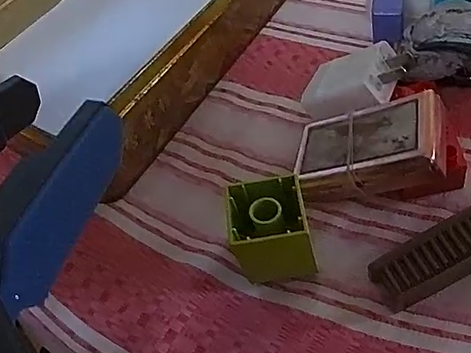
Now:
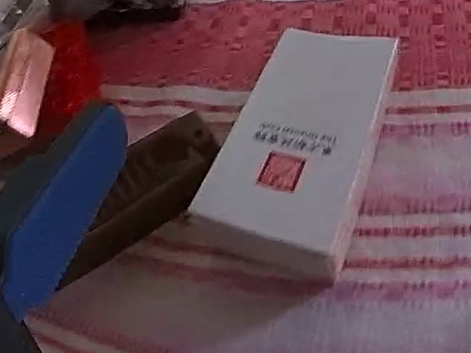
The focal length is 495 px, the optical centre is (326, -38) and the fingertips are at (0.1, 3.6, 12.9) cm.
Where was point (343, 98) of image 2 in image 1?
out of view
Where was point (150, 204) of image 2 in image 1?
out of view
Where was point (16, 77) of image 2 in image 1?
[434, 131]
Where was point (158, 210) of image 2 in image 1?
out of view
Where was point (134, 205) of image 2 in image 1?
out of view
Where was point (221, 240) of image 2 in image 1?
out of view
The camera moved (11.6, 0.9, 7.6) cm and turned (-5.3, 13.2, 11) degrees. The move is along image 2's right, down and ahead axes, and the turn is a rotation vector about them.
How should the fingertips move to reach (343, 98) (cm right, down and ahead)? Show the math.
In image 1: out of view, so can't triangulate
Depth by eye ≈ 14.2 cm
Right of the camera = (x − centre x) × depth / focal length = (343 − 326) × 14.2 / 495 = 0.5 cm
Down from the camera = (y − centre y) × depth / focal length = (98 − (-38)) × 14.2 / 495 = 3.9 cm
From the fingertips = (right, down, depth) − fingertips = (0.5, 3.9, 14.2) − (0.1, 3.6, 12.9) = (0.4, 0.3, 1.3) cm
Between the fingers? maybe
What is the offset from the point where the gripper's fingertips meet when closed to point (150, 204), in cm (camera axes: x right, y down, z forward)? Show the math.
In image 1: out of view, so can't triangulate
Depth by eye ≈ 13.3 cm
Right of the camera ≈ -5.5 cm
Down from the camera ≈ 7.5 cm
From the fingertips = (right, down, depth) − fingertips = (-5.5, 7.5, 13.3) − (0.1, 3.6, 12.9) = (-5.6, 3.9, 0.4) cm
Between the fingers? no
